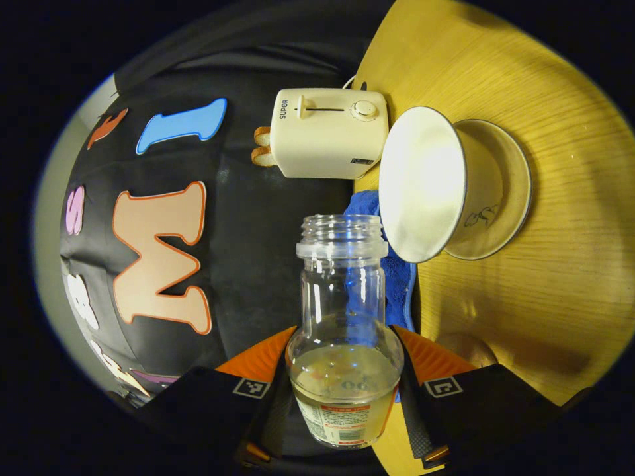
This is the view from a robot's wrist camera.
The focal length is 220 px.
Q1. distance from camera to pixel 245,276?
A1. About 43.9 centimeters.

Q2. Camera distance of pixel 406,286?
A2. About 22.1 centimeters.

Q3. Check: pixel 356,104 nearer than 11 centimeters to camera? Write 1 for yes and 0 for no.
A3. 0

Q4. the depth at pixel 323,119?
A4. About 21.6 centimeters.

